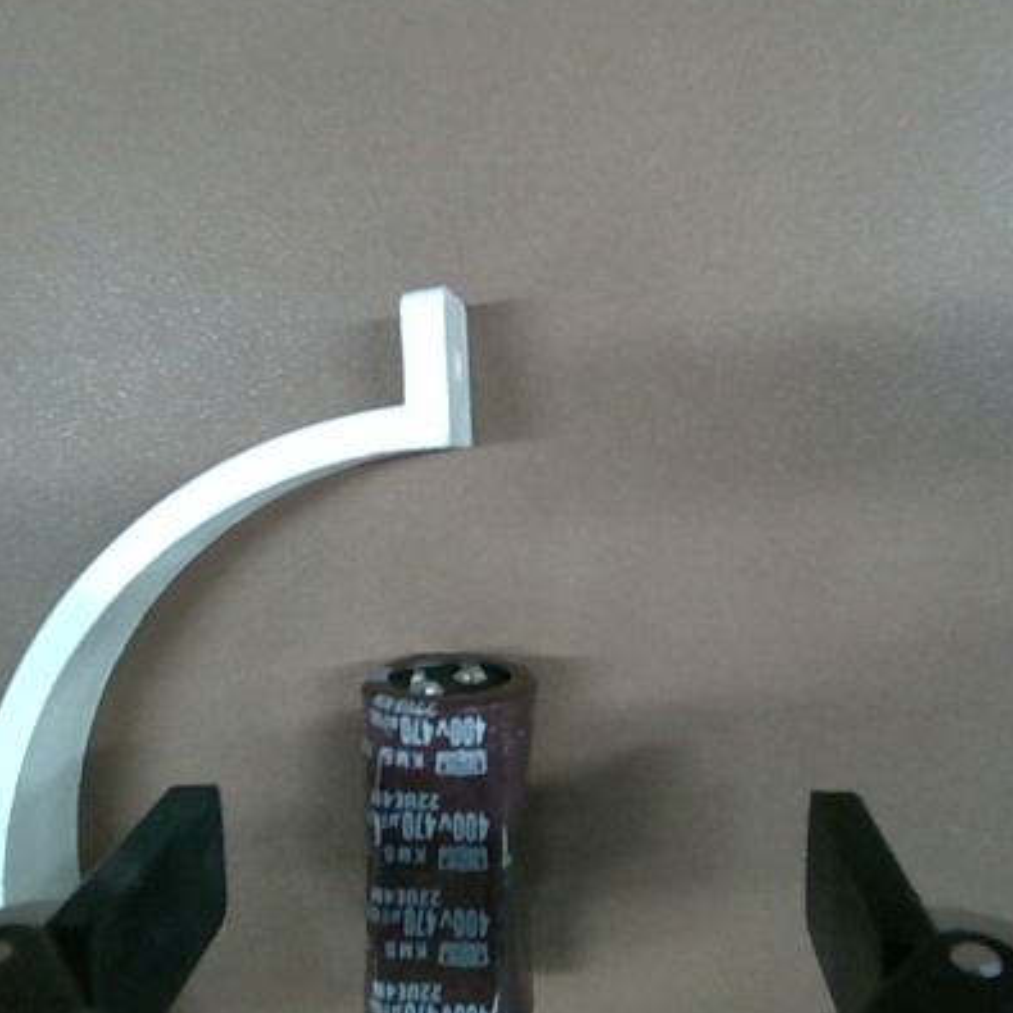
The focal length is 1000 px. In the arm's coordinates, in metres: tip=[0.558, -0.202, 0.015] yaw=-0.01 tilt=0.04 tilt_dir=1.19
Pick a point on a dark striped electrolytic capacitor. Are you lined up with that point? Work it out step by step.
Dark striped electrolytic capacitor: pixel (447, 716)
Where the gripper would land: (515, 845)
Gap right in the picture ≈ -0.010 m
Gap up in the picture ≈ 0.023 m
Picture right, in the arm's axes = (cos(yaw), sin(yaw)) = (cos(-0.01), sin(-0.01)) = (1.000, -0.010)
Picture up, in the arm's axes = (-sin(yaw), cos(yaw)) = (0.010, 1.000)
Move = gap right × picture right + gap up × picture up = -0.010 × (1.000, -0.010) + 0.023 × (0.010, 1.000) = (-0.010, 0.023) m
New position = tip + move = (0.558, -0.202) + (-0.010, 0.023) = (0.548, -0.179) m
Distance to move = √((-0.010)² + 0.023²) = 0.025 m
Lined up (within 0.02 m)? 0.025 ≥ 0.02, so no
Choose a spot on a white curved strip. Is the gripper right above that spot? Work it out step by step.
White curved strip: pixel (24, 803)
Where the gripper would land: (515, 845)
Gap right in the picture ≈ -0.082 m
Gap up in the picture ≈ 0.008 m
Picture right, in the arm's axes = (cos(yaw), sin(yaw)) = (cos(-0.01), sin(-0.01)) = (1.000, -0.010)
Picture up, in the arm's axes = (-sin(yaw), cos(yaw)) = (0.010, 1.000)
Move = gap right × picture right + gap up × picture up = -0.082 × (1.000, -0.010) + 0.008 × (0.010, 1.000) = (-0.082, 0.009) m
New position = tip + move = (0.558, -0.202) + (-0.082, 0.009) = (0.476, -0.193) m
Distance to move = √((-0.082)² + 0.009²) = 0.082 m
Lined up (within 0.02 m)? 0.082 ≥ 0.02, so no
